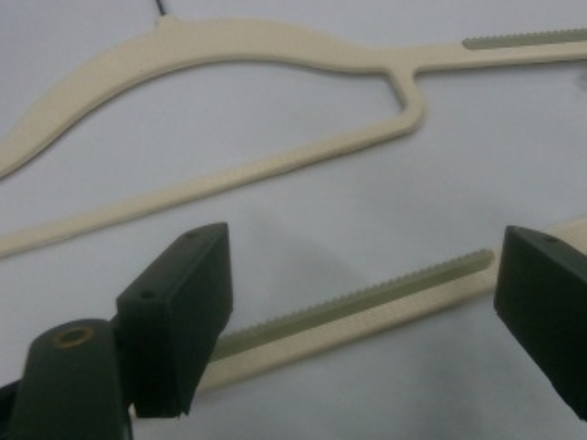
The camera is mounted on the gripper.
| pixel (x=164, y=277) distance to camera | 7.2 centimeters |
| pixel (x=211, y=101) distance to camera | 14.4 centimeters |
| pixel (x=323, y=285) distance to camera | 11.8 centimeters |
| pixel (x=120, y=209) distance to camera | 13.1 centimeters |
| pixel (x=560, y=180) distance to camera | 12.2 centimeters |
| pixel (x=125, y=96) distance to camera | 14.8 centimeters |
